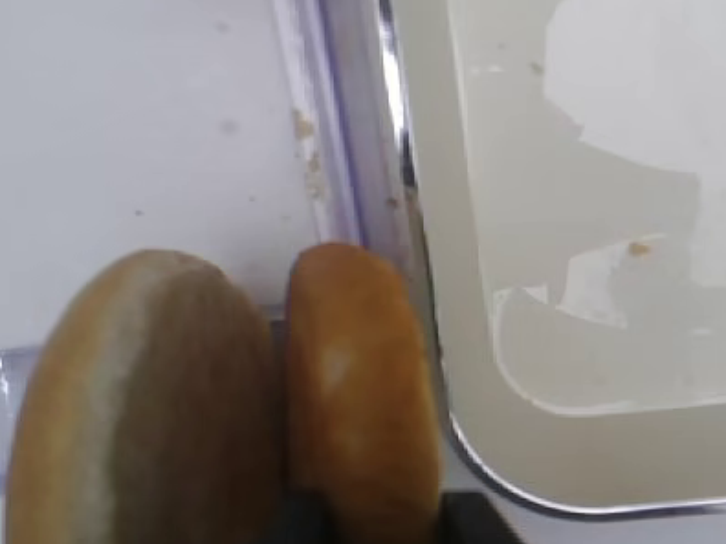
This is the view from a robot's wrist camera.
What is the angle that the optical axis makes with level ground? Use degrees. 72 degrees
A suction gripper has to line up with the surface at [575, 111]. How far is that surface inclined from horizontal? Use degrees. 0 degrees
